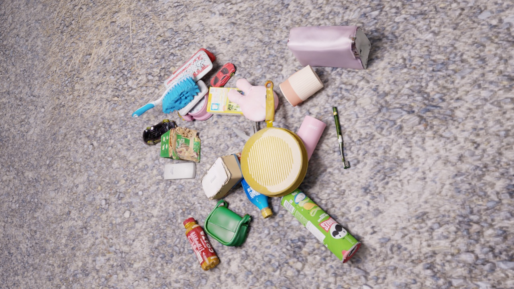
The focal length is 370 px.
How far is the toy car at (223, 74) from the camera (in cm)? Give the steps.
Opposite edges: (233, 64), (212, 86)
True size ≈ 10.8 cm
Size in the image = √((233 - 212)² + (86 - 64)²) = 30 px
Distance from the camera = focal length × true size / size in the image = 370 × 10.8 / 30 = 133.2 cm
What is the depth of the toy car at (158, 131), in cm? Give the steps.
Opposite edges: (143, 139), (176, 124)
True size ≈ 13.8 cm
Size in the image = √((176 - 143)² + (139 - 124)²) = 36 px
Distance from the camera = focal length × true size / size in the image = 370 × 13.8 / 36 = 141.8 cm
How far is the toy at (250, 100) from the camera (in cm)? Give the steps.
Opposite edges: (237, 79), (276, 109)
True size ≈ 15.4 cm
Size in the image = √((276 - 237)² + (109 - 79)²) = 49 px
Distance from the camera = focal length × true size / size in the image = 370 × 15.4 / 49 = 116.3 cm
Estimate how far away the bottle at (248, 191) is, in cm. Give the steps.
Opposite edges: (236, 154), (272, 214)
True size ≈ 21.4 cm
Size in the image = √((272 - 236)² + (214 - 154)²) = 70 px
Distance from the camera = focal length × true size / size in the image = 370 × 21.4 / 70 = 113.1 cm
